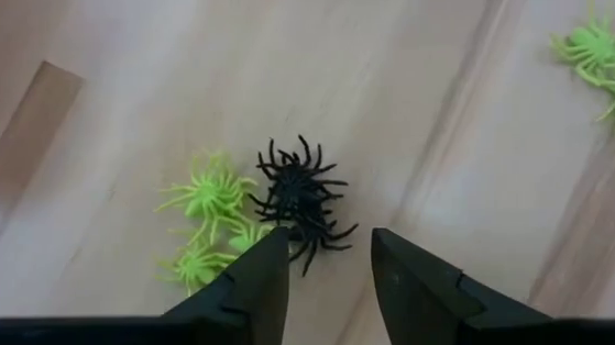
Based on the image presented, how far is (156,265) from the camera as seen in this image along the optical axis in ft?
0.45

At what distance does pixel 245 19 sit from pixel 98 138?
0.259 ft

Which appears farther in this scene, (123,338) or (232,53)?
(232,53)

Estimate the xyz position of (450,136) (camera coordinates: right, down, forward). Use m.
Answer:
(0.055, -0.014, 0.139)

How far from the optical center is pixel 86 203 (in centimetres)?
14.2

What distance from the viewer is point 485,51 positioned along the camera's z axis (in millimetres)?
142

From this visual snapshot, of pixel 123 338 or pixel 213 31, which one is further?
pixel 213 31

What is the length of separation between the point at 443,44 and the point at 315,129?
0.06 metres

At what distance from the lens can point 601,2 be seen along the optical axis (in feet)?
0.47

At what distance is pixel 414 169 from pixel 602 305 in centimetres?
8.2

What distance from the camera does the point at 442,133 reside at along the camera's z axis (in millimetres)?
139

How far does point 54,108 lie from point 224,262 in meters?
0.10

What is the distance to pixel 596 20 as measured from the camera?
14.2cm

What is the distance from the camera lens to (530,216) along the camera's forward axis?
5.26 inches

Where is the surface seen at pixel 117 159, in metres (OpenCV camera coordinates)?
(-0.078, -0.005, 0.144)

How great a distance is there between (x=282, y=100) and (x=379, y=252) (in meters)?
0.07

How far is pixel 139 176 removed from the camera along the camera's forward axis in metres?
0.14

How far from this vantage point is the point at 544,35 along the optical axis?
0.466ft

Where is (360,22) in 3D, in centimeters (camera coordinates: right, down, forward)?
(2.1, -6.1, 14.6)

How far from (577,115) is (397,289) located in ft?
0.36
